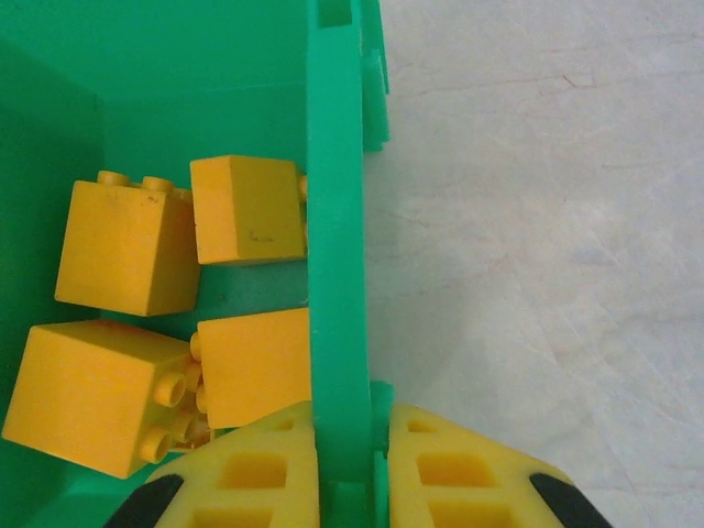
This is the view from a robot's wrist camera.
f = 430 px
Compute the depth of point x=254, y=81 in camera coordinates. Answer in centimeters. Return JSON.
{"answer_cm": 15.5}
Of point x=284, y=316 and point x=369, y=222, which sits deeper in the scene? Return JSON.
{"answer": "point x=369, y=222"}
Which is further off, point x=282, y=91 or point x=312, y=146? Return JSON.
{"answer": "point x=282, y=91"}
